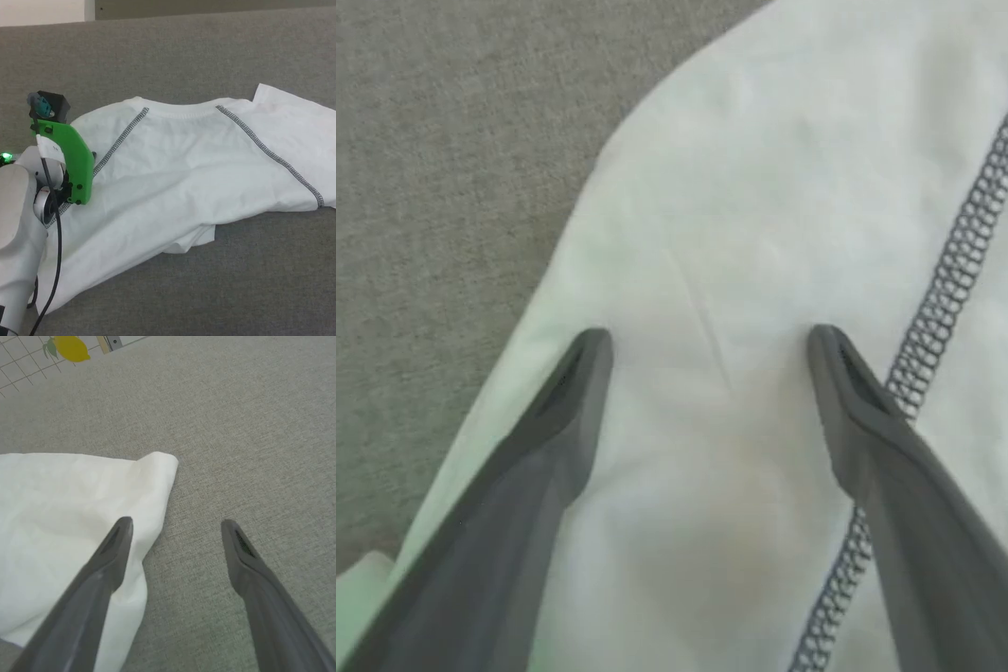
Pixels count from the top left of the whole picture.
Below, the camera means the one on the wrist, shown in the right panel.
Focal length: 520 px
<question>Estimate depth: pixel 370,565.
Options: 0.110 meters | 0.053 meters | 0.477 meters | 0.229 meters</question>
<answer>0.110 meters</answer>
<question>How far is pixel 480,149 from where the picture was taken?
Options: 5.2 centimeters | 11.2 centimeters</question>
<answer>11.2 centimeters</answer>
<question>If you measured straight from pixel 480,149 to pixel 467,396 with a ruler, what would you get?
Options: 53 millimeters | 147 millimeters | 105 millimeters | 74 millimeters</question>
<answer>53 millimeters</answer>
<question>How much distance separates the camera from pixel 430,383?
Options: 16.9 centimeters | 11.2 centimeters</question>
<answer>11.2 centimeters</answer>
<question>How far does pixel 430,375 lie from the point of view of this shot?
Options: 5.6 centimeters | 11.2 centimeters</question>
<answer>11.2 centimeters</answer>
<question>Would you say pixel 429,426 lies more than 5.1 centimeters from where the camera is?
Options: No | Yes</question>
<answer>Yes</answer>
